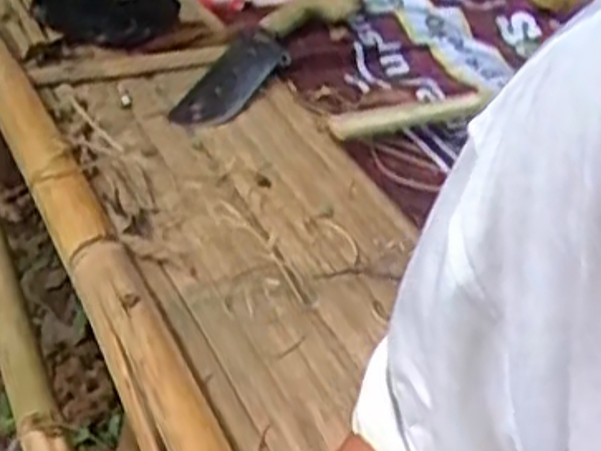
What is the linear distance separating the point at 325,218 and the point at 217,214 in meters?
0.12

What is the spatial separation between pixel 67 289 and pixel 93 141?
1.842 feet

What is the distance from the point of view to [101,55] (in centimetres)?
132.6

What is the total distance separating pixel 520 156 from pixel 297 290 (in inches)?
27.52

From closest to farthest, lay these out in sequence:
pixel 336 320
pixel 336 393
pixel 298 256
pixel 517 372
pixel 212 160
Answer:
1. pixel 517 372
2. pixel 336 393
3. pixel 336 320
4. pixel 298 256
5. pixel 212 160

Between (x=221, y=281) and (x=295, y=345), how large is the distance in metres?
0.11

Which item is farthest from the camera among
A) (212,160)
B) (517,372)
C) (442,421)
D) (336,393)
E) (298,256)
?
(212,160)

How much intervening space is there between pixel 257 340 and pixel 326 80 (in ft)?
1.81

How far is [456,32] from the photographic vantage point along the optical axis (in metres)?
1.54

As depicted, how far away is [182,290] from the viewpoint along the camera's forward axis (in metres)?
0.92

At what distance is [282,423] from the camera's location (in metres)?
0.79

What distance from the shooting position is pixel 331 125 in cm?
121.2

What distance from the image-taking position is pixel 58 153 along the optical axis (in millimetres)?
1061

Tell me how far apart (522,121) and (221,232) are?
0.76 meters

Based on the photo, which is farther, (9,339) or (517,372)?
(9,339)

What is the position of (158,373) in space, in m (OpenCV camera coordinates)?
(-0.121, 0.126, 0.827)

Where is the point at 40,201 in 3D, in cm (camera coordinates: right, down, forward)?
(-27.0, -2.5, 100.3)

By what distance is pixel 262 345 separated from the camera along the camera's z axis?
879mm

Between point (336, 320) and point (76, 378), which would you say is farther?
point (76, 378)

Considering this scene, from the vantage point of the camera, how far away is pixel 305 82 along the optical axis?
4.340 feet

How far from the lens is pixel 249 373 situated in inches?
32.98

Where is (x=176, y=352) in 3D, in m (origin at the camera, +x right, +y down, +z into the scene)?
(-0.109, 0.111, 0.852)

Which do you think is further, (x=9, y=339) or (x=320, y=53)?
(x=320, y=53)
